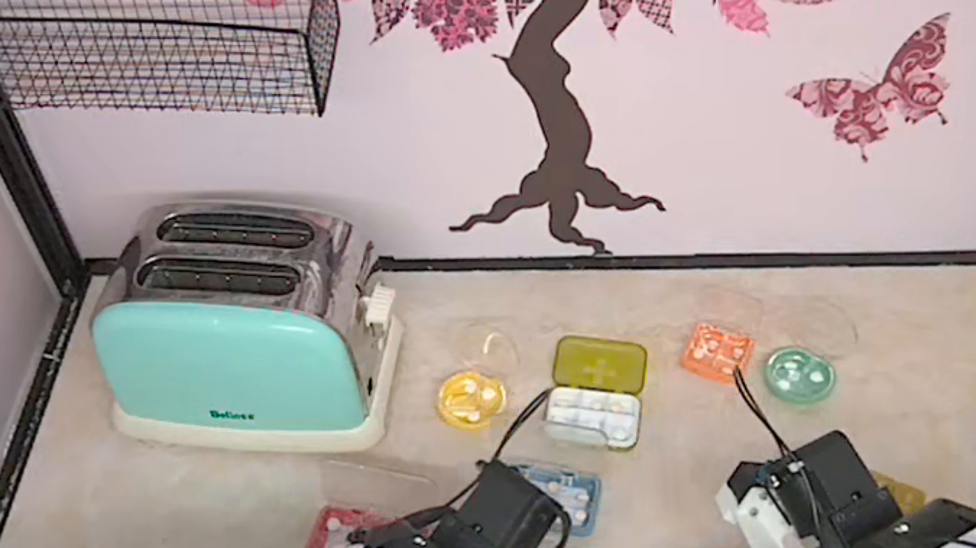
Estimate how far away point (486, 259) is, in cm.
127.0
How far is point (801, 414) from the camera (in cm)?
110.3
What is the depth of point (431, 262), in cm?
127.2
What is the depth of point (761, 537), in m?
0.828
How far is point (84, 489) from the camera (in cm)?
104.7
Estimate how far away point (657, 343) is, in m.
1.162
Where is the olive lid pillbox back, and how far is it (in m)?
(594, 396), 1.103 m
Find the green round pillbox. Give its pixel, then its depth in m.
(795, 375), 1.127 m
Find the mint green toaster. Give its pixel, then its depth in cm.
(246, 327), 97.8 cm
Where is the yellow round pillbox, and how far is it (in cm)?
(472, 401), 109.6 cm
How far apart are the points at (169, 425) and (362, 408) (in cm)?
19.4
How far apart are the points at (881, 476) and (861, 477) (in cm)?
33.0
